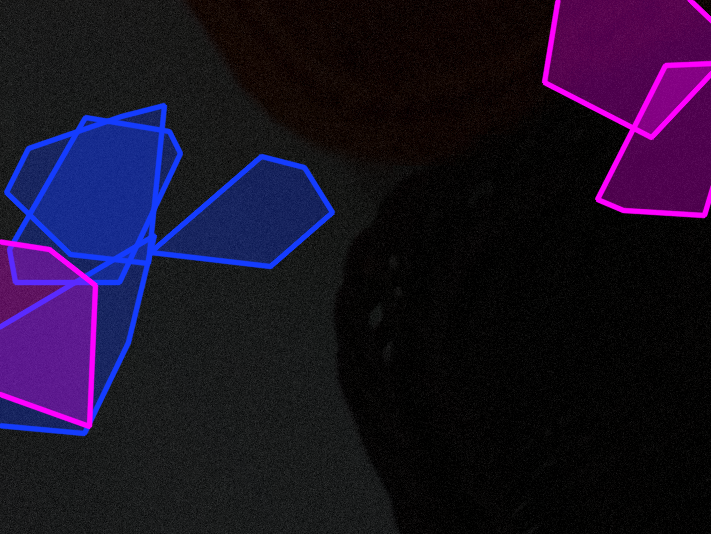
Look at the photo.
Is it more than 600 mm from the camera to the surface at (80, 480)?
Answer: No
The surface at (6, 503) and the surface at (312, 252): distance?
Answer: Roughly 99 mm
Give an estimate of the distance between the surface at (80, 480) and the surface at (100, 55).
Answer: Roughly 113 mm
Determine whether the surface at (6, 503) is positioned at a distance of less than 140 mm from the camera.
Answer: No
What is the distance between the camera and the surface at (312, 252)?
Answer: Roughly 309 mm
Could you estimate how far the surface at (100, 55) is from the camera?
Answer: Roughly 317 mm
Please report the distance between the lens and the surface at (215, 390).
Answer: Roughly 300 mm
